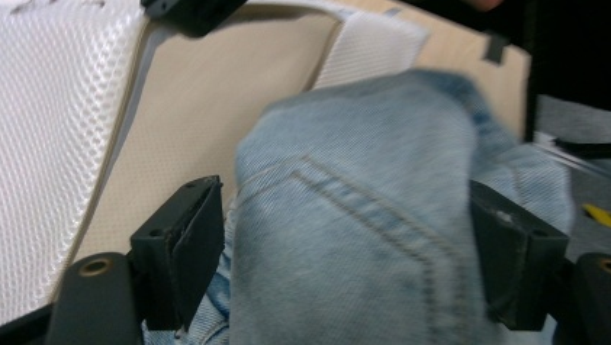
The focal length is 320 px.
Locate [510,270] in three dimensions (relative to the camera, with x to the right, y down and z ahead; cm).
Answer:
(4.6, 2.2, 7.0)

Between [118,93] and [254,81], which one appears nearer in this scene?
[118,93]

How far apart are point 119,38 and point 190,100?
5.21 inches

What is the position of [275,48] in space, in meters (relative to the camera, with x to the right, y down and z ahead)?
(-0.029, -0.119, 0.301)

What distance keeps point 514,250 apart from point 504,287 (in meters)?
0.010

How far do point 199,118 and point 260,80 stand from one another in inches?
2.56

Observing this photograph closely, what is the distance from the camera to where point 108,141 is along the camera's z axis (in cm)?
14.4

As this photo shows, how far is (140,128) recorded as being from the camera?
249mm

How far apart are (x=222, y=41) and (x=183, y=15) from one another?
179 millimetres

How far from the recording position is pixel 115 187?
226 mm

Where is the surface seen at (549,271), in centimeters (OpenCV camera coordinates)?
(5.1, 2.1, 6.6)

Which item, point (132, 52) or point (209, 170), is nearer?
point (132, 52)

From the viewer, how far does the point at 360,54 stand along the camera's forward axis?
260 millimetres

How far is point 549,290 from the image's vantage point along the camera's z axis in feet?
0.216

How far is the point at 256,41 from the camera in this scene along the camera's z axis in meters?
0.303

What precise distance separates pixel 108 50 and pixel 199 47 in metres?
0.170

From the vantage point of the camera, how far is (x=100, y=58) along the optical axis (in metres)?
0.137

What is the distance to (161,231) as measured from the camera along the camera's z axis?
67 millimetres

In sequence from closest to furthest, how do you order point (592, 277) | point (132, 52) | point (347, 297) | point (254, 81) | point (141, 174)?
point (592, 277)
point (347, 297)
point (132, 52)
point (141, 174)
point (254, 81)

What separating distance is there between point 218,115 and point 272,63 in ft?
0.245

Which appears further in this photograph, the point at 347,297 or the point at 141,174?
the point at 141,174

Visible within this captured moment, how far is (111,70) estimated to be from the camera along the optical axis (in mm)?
137

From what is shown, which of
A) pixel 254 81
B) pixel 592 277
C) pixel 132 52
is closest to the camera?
pixel 592 277
